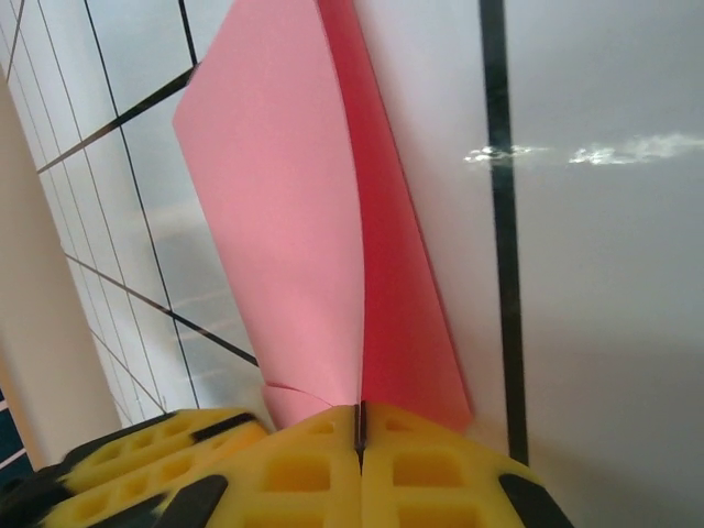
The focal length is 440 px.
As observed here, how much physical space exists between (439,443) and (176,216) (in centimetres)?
15.1

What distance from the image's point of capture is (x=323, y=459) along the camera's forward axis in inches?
2.72

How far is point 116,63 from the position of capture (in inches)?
7.32

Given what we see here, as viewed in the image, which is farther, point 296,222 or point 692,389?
point 296,222

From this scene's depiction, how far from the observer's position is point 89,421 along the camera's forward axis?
0.613m

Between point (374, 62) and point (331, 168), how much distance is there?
23 mm

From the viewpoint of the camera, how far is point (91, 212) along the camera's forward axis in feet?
1.073

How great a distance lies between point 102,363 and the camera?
22.70 inches

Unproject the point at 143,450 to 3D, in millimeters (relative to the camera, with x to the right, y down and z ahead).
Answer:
(-70, 61, 146)

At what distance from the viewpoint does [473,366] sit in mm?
81

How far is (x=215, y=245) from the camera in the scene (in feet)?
0.518

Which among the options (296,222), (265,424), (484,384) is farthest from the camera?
(265,424)

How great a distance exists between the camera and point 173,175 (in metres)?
0.172

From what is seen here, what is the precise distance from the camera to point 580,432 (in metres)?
0.068

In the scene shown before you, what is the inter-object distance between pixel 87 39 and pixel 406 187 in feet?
0.693

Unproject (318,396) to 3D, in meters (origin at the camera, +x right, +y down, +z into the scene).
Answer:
(-0.010, 0.038, 0.129)

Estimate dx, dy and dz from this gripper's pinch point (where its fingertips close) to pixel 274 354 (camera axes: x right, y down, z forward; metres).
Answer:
(-0.028, -0.006, 0.051)

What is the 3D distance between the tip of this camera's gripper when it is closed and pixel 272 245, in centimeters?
5.7

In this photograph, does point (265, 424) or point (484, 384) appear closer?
point (484, 384)

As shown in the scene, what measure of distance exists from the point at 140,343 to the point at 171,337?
9.9 cm

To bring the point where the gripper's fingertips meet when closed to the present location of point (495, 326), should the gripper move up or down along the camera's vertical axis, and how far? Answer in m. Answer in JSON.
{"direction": "up", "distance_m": 0.024}

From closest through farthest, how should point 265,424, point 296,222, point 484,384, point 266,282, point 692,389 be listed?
1. point 692,389
2. point 484,384
3. point 296,222
4. point 266,282
5. point 265,424

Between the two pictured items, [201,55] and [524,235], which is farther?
[201,55]

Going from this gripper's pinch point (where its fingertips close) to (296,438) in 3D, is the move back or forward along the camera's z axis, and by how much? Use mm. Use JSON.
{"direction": "back", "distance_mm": 18}

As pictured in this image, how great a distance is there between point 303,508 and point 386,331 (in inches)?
1.75

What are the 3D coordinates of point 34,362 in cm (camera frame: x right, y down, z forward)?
(-41.7, 12.3, 56.6)

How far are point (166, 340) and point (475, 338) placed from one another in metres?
0.228
